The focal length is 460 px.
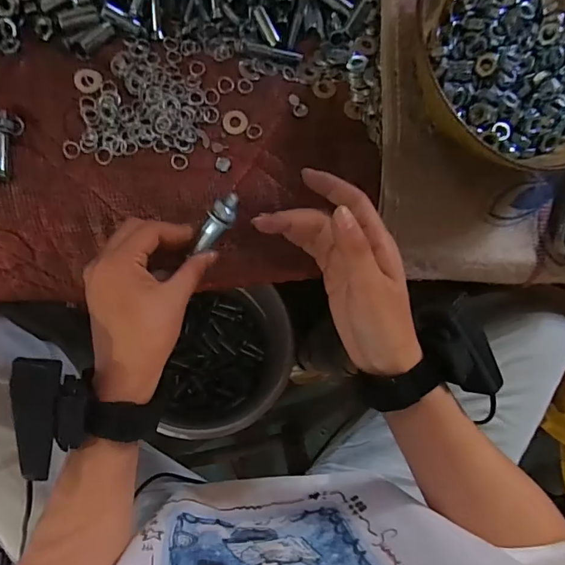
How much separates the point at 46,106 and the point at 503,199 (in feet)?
1.313

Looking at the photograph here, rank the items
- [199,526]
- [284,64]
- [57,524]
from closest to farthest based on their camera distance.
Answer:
1. [57,524]
2. [199,526]
3. [284,64]

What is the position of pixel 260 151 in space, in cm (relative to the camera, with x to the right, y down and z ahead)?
(-2.1, -11.2, 42.0)

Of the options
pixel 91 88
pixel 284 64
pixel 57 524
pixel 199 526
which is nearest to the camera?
pixel 57 524

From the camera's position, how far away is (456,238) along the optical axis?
1.385 feet

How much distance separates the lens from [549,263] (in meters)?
0.441

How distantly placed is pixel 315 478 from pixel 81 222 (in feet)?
1.030

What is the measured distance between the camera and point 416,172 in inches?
16.59

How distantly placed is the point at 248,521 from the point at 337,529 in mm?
73

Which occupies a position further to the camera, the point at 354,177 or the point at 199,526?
the point at 354,177

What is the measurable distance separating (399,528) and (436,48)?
1.246 feet

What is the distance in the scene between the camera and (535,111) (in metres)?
0.414

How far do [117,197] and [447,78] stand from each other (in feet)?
0.960

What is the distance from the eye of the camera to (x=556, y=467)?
72.8 cm

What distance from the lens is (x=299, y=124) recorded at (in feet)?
1.417

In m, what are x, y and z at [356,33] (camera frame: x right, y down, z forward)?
(0.067, -0.229, 0.469)

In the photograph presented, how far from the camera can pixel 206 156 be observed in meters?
0.413

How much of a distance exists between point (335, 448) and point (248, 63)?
0.400m

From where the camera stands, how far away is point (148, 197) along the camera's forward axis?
0.394 meters

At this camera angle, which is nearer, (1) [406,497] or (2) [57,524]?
(2) [57,524]

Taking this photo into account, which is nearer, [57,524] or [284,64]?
[57,524]

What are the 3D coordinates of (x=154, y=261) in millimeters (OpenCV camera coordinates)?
(-95, -13, 338)

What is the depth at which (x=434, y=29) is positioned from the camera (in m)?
0.420
